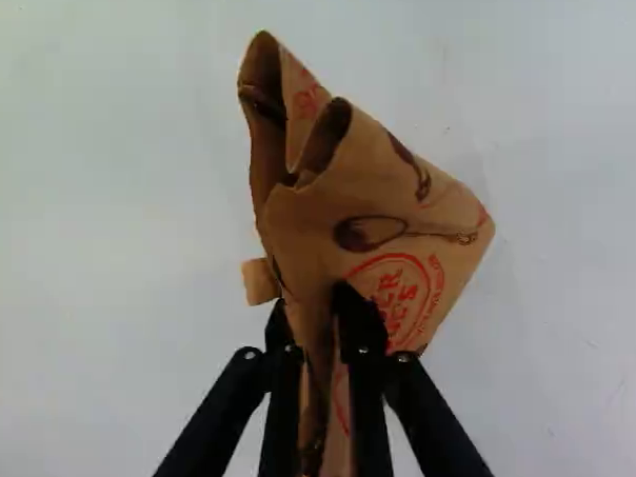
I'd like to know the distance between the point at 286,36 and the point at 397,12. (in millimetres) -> 166 millimetres.
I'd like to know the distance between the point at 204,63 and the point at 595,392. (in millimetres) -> 824 millimetres.
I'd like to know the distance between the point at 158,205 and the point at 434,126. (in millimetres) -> 492 millimetres.
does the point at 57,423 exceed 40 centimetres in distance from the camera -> Yes.
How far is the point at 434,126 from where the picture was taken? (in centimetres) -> 37 centimetres.
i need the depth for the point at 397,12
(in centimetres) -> 37 centimetres.
